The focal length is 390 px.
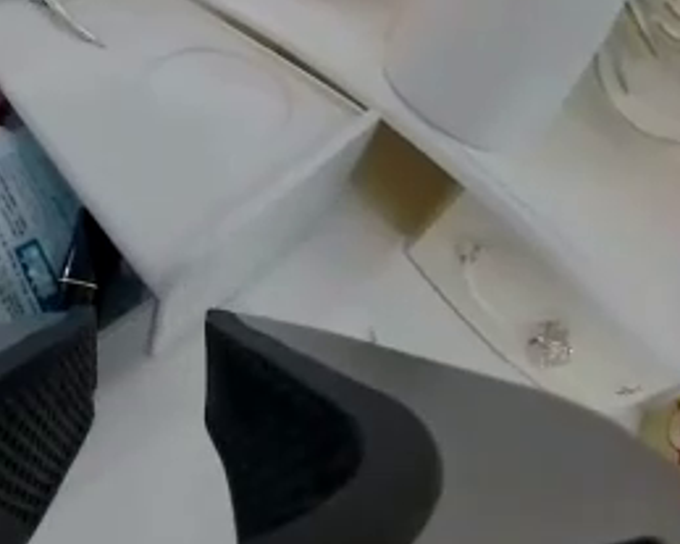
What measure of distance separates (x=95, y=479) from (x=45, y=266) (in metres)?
0.097

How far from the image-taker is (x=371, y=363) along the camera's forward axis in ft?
0.319

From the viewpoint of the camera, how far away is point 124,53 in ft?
0.556

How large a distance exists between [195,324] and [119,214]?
77 mm

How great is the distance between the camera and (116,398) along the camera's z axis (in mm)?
168

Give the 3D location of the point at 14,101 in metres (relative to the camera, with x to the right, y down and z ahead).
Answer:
(-0.148, -0.072, 0.130)

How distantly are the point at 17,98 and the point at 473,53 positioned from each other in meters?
0.216

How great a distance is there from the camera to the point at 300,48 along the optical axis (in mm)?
204

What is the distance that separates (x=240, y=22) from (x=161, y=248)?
0.541 feet

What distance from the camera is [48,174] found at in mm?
151

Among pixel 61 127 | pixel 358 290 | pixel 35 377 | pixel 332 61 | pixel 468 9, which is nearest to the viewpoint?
pixel 35 377

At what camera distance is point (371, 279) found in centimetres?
25.6

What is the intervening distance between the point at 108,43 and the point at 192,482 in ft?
0.751

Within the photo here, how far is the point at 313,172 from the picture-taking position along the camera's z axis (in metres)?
0.163

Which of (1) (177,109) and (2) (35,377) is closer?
(2) (35,377)

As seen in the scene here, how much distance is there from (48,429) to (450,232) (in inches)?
8.41

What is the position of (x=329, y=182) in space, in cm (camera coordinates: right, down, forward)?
(-0.4, -4.3, 20.2)

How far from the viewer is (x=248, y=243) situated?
0.512ft

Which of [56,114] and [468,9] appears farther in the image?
[468,9]

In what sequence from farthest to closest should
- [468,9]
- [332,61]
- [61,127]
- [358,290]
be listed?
[358,290], [332,61], [468,9], [61,127]

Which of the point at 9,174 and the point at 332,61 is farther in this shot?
the point at 332,61

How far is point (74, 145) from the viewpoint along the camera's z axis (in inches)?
5.29

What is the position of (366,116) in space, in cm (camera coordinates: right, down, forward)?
(1.6, -7.3, 19.3)
